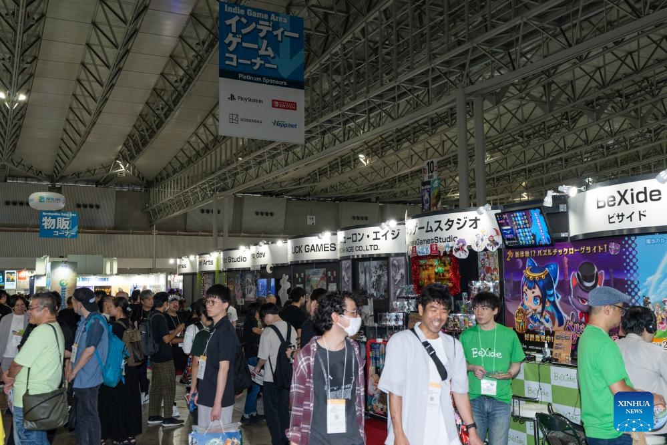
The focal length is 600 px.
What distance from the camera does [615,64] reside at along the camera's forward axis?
1415cm

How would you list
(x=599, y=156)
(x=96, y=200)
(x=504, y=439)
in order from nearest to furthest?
(x=504, y=439) < (x=599, y=156) < (x=96, y=200)

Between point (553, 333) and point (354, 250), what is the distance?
4.59 metres

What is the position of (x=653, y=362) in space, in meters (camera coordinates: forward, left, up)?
(3.22, -1.72, -0.75)

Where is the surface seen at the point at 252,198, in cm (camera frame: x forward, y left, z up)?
(2789, 378, 114)

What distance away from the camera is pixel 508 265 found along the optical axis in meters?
7.36

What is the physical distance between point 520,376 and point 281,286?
33.3 ft

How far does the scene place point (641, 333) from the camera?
3.48 m

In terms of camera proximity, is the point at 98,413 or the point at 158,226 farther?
the point at 158,226

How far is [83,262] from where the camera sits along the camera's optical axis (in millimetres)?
18406

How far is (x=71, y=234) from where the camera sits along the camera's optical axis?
20125 mm

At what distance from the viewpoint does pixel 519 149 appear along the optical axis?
741 inches

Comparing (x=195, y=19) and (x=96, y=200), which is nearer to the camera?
(x=195, y=19)

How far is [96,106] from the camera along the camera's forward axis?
14.2m

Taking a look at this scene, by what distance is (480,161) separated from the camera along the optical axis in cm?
945

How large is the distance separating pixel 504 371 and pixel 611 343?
47.0 inches

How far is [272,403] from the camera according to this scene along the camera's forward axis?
522 centimetres

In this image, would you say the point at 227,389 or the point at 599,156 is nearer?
the point at 227,389

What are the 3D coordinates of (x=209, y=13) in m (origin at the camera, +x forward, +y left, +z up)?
(10.76, 2.24, 3.76)

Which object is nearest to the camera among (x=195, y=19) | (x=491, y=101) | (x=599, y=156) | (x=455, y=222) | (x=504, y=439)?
(x=504, y=439)

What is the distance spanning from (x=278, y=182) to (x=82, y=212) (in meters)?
8.52

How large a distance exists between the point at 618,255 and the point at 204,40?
8867 millimetres

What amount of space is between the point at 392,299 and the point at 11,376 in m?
6.93
